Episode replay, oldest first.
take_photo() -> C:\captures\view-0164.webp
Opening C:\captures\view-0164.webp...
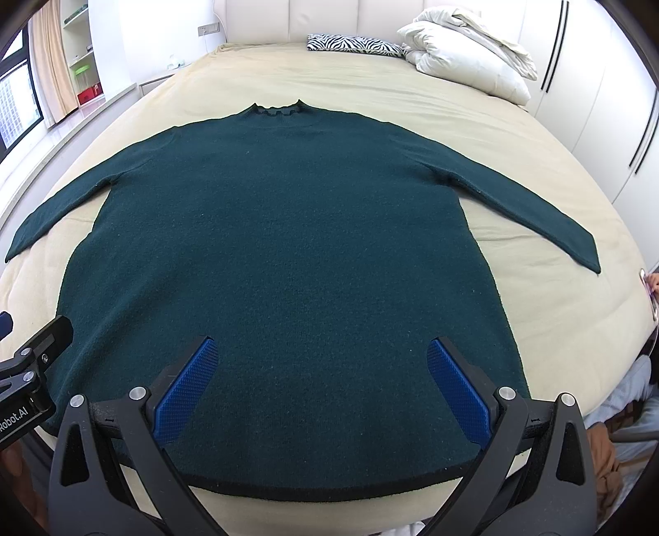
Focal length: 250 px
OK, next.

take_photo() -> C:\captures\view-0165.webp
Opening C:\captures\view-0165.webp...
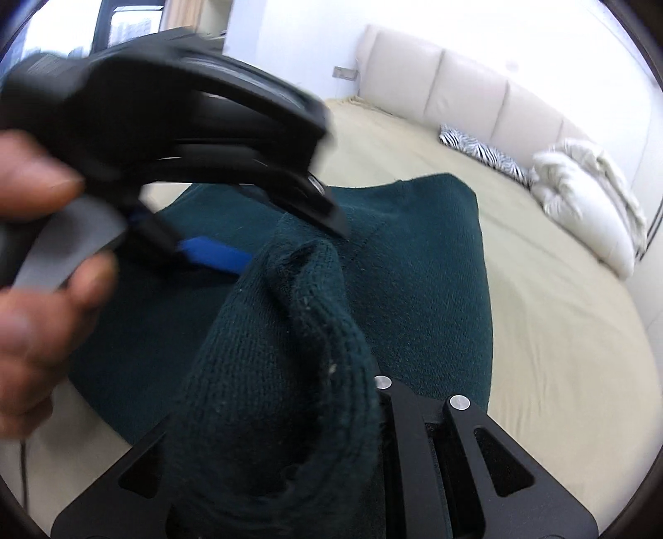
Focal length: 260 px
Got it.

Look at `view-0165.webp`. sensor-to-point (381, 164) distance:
514 millimeters
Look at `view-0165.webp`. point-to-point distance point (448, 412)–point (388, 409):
19 millimeters
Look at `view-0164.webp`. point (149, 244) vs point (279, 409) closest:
point (279, 409)
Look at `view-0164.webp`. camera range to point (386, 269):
247 millimeters
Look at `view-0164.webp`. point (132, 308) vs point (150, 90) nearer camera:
point (132, 308)
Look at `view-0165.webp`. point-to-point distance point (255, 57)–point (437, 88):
1294 millimeters
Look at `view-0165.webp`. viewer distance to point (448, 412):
65 millimeters
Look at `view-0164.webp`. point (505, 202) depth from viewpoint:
343 millimeters
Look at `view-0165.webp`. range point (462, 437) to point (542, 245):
672 millimeters
